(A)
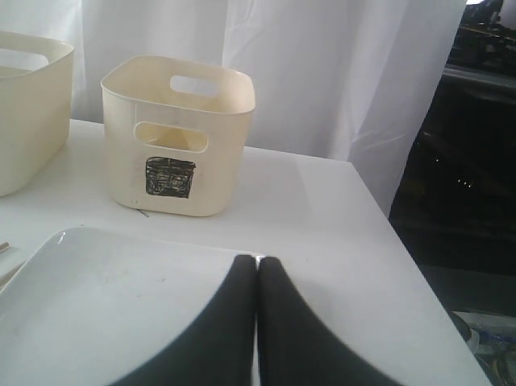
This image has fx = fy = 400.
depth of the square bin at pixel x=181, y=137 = 28 inches
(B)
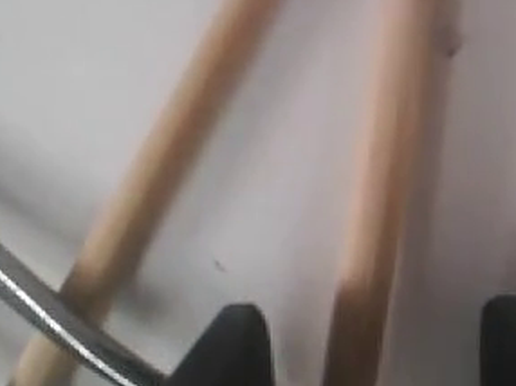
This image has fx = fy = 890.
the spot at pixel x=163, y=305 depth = 6 inches
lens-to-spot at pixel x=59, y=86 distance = 6 inches
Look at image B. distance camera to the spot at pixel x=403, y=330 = 5 inches
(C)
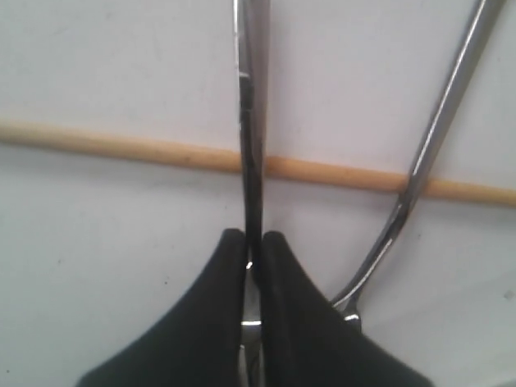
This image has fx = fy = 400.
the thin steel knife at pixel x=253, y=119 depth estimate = 5 inches
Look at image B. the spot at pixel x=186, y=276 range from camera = 6 inches
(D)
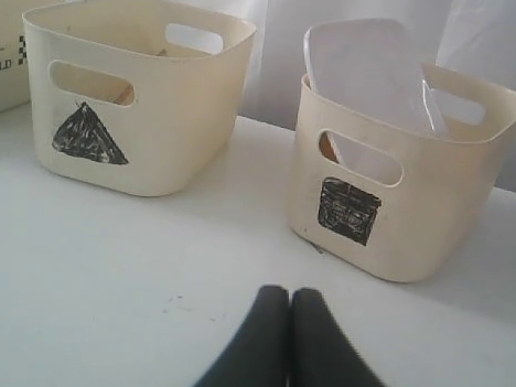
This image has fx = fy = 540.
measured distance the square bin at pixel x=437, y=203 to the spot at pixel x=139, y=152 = 10 inches
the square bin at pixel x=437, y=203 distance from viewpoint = 16 inches
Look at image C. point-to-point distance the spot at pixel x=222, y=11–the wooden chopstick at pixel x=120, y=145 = 2 inches
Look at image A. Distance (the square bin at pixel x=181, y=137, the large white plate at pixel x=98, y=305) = 15 inches
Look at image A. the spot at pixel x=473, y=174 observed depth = 62 inches
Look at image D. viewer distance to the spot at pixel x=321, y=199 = 19 inches
